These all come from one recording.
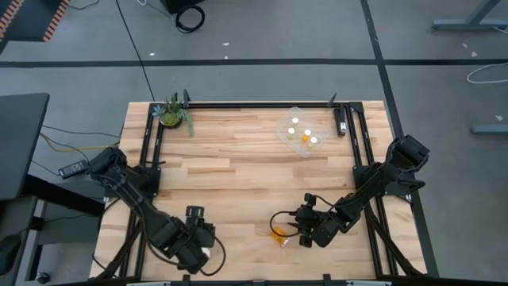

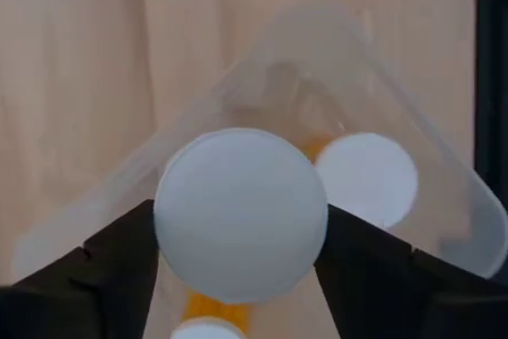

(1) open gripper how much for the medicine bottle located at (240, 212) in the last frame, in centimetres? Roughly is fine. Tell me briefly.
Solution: Around 4 centimeters, I'd say.
